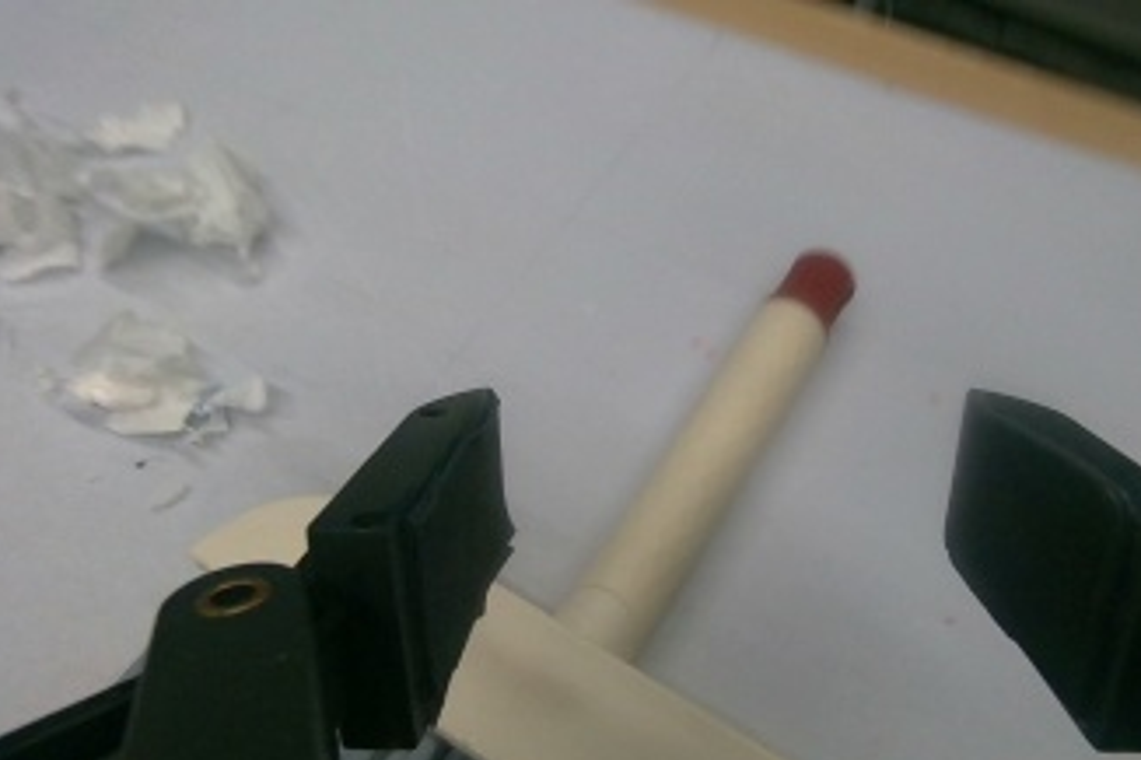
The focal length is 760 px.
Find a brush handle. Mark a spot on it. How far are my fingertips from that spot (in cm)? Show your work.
Where the fingertips would meet: at (726, 478), depth: about 11.2 cm
Brush handle: at (698, 474), depth: about 20.3 cm
Ahead = object depth - fingertip depth = 20.3 - 11.2 = 9.1 cm
Right of the fingertips: about 0.0 cm
Down from the fingertips: about 0.6 cm
Straight-line distance = sqrt(ahead^2 + right^2 + down^2) = sqrt(9.1^2 + 0.0^2 + 0.6^2) = 9.1 cm
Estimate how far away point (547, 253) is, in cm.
25.4
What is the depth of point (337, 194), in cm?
25.8
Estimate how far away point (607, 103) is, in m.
0.307
